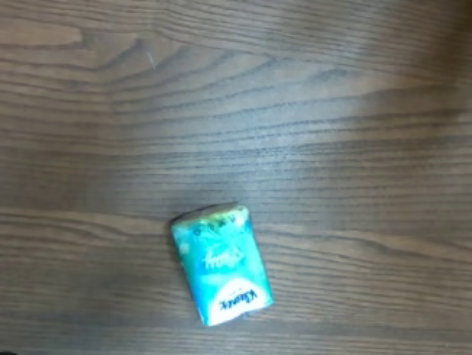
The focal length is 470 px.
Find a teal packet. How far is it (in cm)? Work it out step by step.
Pixel: (215, 236)
Edge pixels: (205, 207), (239, 315)
Apparent size = √((239 − 205)² + (315 − 207)²) = 113 px
Real size ≈ 7.7 cm
Distance from the camera = focal length × real size ÷ apparent size = 470 × 7.7 ÷ 113 = 32.0 cm
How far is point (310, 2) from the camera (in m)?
0.34
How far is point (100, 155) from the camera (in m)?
0.32
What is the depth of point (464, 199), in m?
0.37
